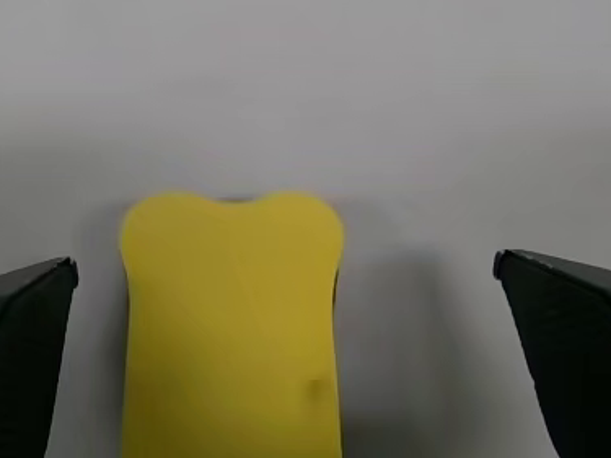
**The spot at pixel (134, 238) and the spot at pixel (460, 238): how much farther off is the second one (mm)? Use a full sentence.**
The spot at pixel (460, 238) is farther from the camera than the spot at pixel (134, 238) by 22 millimetres.

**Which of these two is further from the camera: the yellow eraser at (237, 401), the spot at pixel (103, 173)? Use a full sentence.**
Ranking the yellow eraser at (237, 401) and the spot at pixel (103, 173) by depth, the farther comes out as the spot at pixel (103, 173).

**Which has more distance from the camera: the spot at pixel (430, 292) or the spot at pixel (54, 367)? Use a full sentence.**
From the camera's viewpoint, the farther of the spot at pixel (54, 367) and the spot at pixel (430, 292) is the spot at pixel (430, 292).

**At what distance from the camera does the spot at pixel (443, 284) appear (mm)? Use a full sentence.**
The spot at pixel (443, 284) has a depth from the camera of 120 millimetres.

